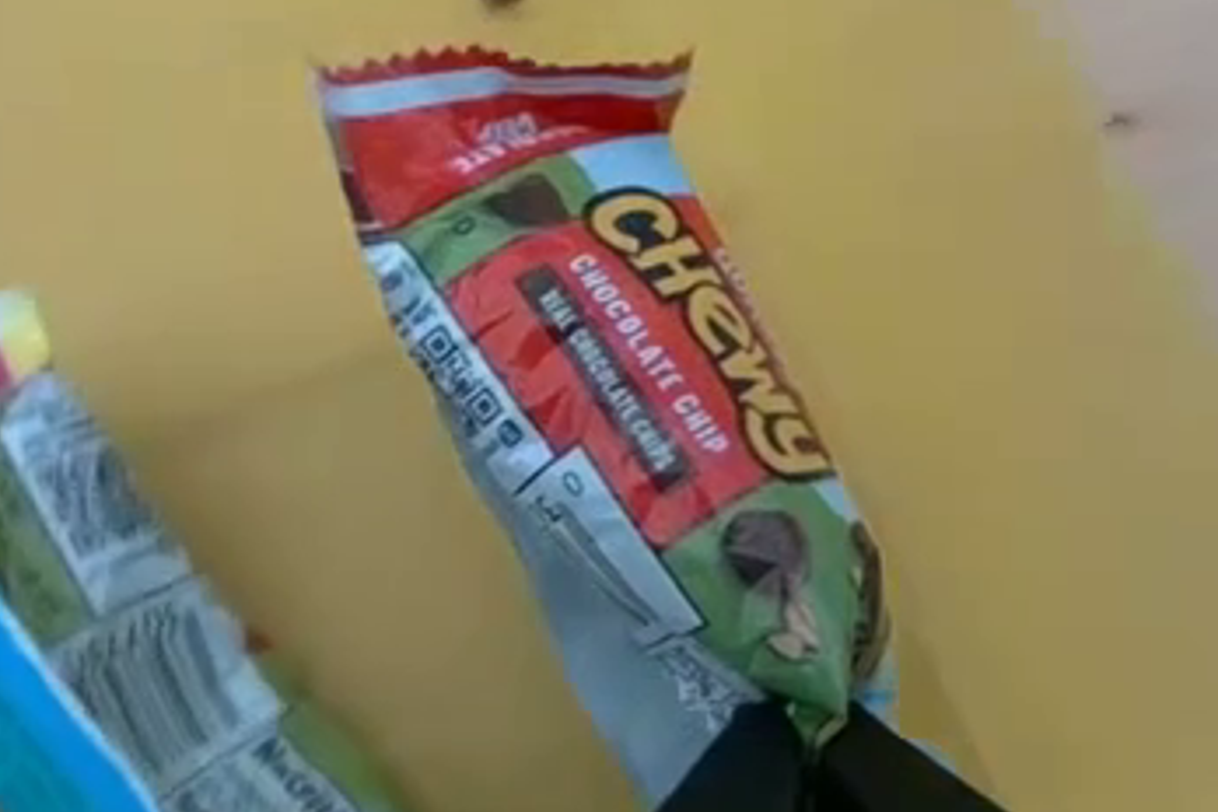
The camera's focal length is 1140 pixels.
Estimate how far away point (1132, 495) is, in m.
0.16
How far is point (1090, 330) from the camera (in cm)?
16.1
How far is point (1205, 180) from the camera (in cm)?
16.7
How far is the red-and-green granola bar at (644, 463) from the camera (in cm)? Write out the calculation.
Actual span ≈ 6.9 cm
Edges: (484, 49), (737, 702)
Span in pixels = √((737 - 484)² + (702 - 49)²) = 700 px
Depth = focal length · actual span / span in pixels = 1140 · 6.9 / 700 = 11.2 cm
